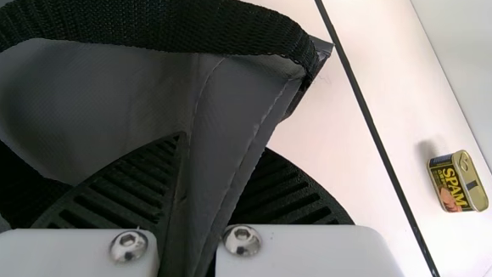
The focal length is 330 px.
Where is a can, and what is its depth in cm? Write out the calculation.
Position in the image: (452, 172)
Edges: (446, 155), (468, 211)
Span in pixels = √((468 - 446)² + (211 - 155)²) = 60 px
True span ≈ 9.4 cm
Distance = focal length × true span / span in pixels = 330 × 9.4 / 60 = 51.7 cm
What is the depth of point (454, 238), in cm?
55.0
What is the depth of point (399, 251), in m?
0.482
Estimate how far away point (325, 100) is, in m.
0.505
